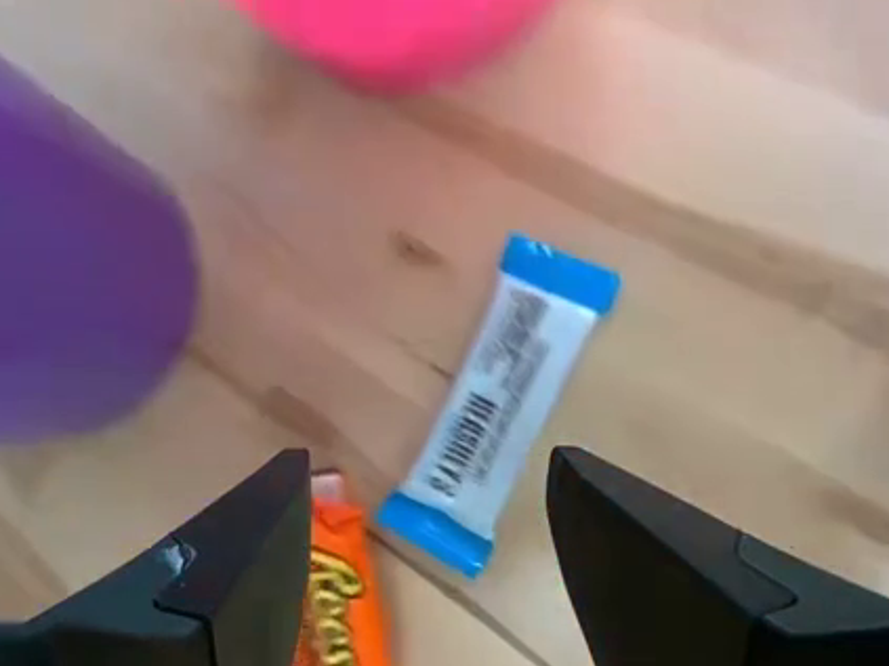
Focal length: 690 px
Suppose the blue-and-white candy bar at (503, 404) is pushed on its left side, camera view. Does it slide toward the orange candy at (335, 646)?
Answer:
No.
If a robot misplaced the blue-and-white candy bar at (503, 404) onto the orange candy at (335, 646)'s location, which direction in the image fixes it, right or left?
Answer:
Right.
